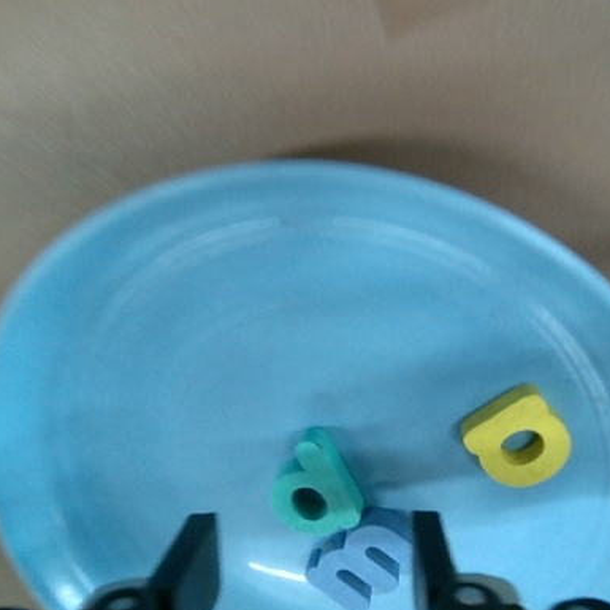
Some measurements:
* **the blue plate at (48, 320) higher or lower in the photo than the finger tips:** higher
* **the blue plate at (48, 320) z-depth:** 16.0 centimetres
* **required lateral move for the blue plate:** left
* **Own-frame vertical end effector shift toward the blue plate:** up
